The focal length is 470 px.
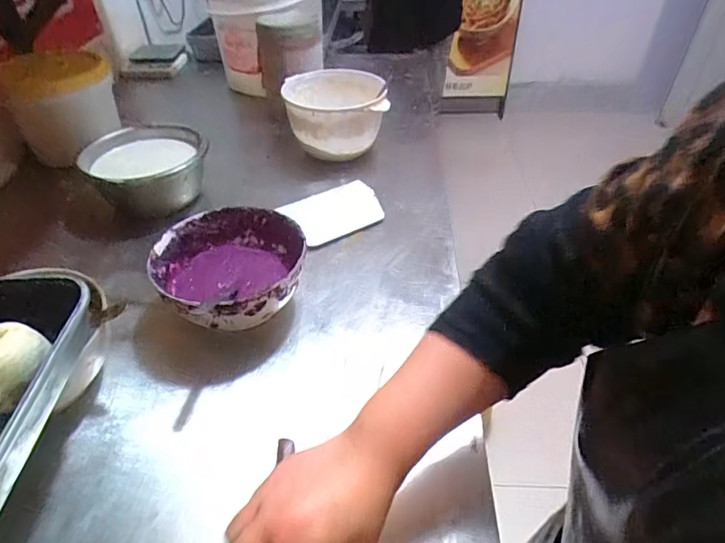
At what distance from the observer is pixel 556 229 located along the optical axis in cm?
33.1

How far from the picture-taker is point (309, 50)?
1024 mm

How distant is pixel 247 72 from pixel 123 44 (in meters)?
0.563

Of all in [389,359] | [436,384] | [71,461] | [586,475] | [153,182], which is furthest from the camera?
[153,182]

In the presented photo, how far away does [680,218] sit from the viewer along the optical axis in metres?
0.222

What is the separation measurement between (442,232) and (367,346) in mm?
248

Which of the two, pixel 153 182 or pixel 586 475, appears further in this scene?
pixel 153 182

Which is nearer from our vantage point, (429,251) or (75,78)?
(429,251)

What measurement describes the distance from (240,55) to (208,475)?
0.997m

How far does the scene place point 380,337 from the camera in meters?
0.570

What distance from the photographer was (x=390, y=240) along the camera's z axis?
0.693m

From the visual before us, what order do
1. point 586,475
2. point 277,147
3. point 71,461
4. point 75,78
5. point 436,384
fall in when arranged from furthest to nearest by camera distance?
point 277,147 → point 75,78 → point 71,461 → point 436,384 → point 586,475

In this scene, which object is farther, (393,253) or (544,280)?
(393,253)

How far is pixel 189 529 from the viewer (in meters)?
0.403

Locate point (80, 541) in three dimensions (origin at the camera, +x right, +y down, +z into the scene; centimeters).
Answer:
(-24.1, 23.1, 40.0)

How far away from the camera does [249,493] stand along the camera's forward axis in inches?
16.78

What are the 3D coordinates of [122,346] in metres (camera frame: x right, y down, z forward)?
(-0.282, 0.089, 0.551)

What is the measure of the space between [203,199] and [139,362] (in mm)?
361

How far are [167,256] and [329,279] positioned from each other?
206mm

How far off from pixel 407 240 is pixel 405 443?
1.348 ft

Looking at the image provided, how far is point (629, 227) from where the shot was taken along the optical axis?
0.261m

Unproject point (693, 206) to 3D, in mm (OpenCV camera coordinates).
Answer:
(150, -29, 213)

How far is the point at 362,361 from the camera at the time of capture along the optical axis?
549 millimetres
